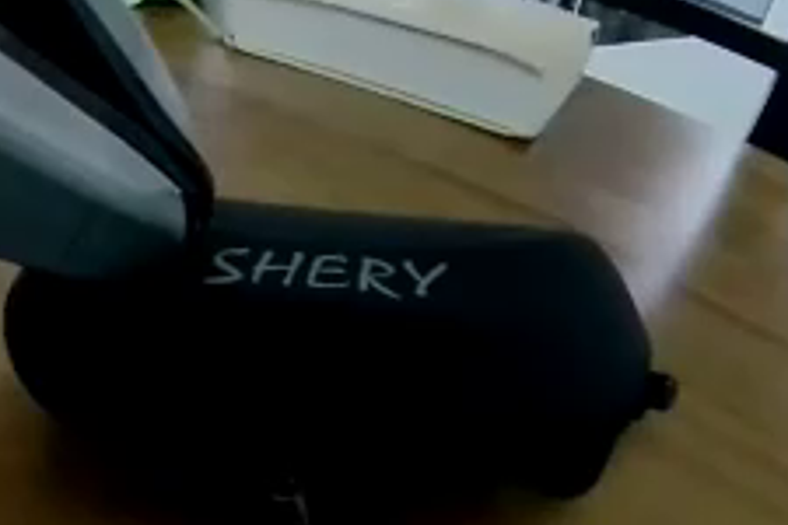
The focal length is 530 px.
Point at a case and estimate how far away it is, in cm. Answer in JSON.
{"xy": [355, 351], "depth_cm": 10.9}
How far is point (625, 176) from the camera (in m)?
0.261
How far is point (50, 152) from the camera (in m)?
0.068
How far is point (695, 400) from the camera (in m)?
0.155
